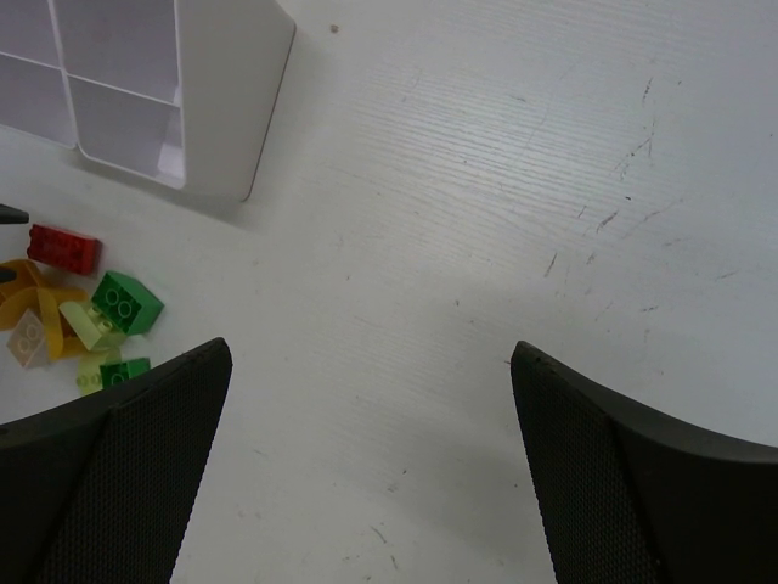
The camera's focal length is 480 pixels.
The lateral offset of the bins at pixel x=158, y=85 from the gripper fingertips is 7 in to the left.
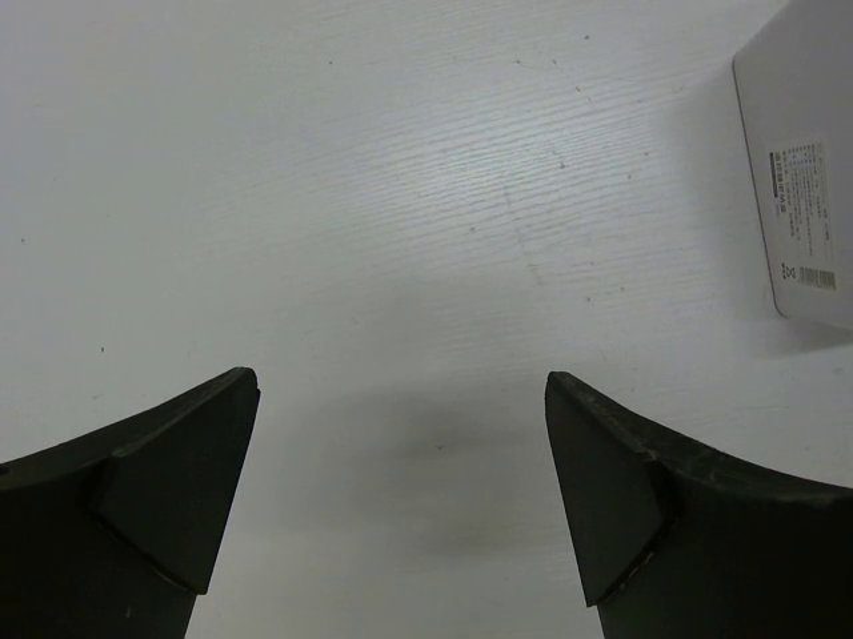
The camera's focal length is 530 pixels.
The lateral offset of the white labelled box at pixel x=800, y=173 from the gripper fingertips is 7 in to the right.
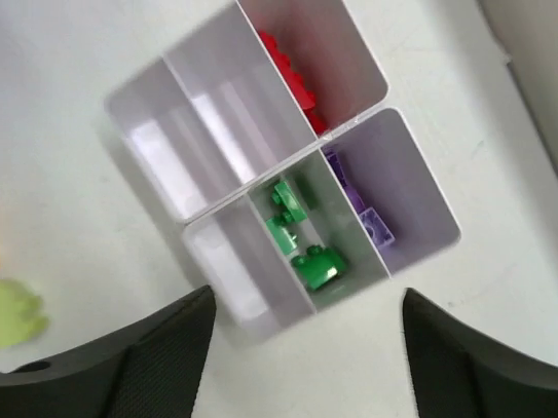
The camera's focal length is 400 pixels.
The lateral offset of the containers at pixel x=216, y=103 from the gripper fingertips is 3 in to the left.
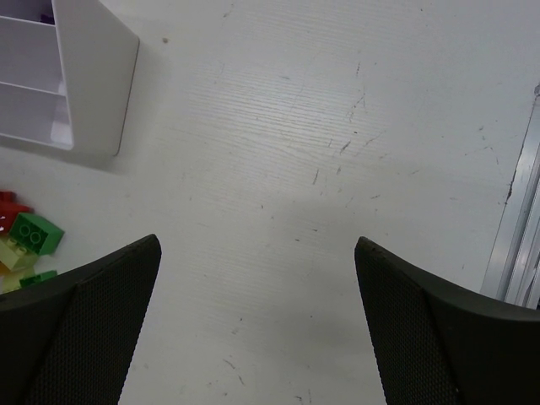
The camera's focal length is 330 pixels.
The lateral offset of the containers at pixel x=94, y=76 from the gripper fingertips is 6 in to the left.
